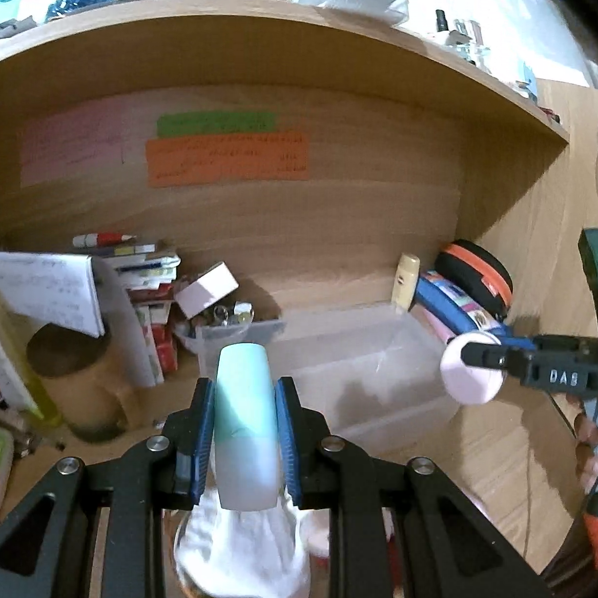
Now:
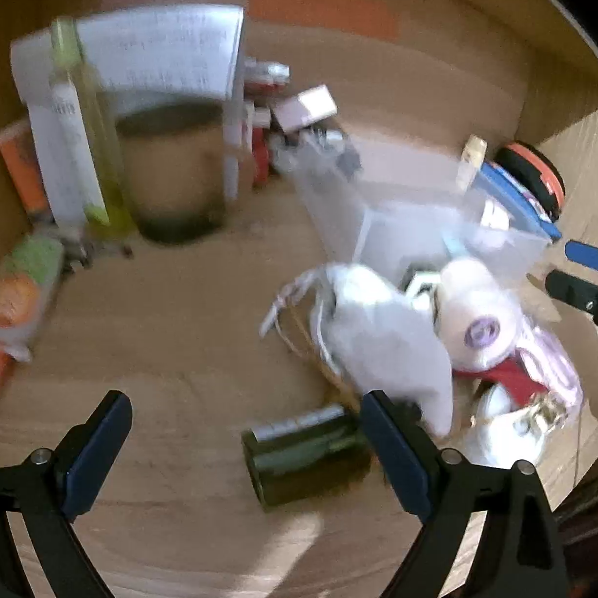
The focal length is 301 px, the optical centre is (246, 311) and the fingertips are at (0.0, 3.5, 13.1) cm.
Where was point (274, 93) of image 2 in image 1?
[164, 292]
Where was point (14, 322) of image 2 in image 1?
out of view
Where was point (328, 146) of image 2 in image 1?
[235, 322]
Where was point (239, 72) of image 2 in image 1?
[116, 294]
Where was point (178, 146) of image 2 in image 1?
[71, 382]
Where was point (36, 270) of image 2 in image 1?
out of view
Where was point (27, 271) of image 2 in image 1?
out of view
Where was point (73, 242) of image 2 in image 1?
[19, 431]
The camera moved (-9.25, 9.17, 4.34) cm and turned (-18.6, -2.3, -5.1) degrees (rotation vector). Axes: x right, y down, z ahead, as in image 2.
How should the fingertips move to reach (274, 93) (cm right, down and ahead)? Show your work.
In image 1: (164, 292)
Lens distortion: too large to triangulate
Depth by eye: about 23.5 cm
Right of the camera: about 2.7 cm
Down from the camera: about -21.2 cm
Offset = (right, down, depth) - fingertips = (2.7, -21.2, 23.5) - (0.0, 3.5, 13.1) = (2.7, -24.7, 10.4) cm
Between the fingers? no
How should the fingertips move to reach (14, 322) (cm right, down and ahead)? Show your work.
In image 1: out of view, so can't triangulate
Depth by eye: about 17.5 cm
Right of the camera: about -17.3 cm
Down from the camera: about 0.8 cm
Offset = (right, down, depth) - fingertips = (-17.3, 0.8, 17.5) - (0.0, 3.5, 13.1) = (-17.3, -2.7, 4.4) cm
Between the fingers? no
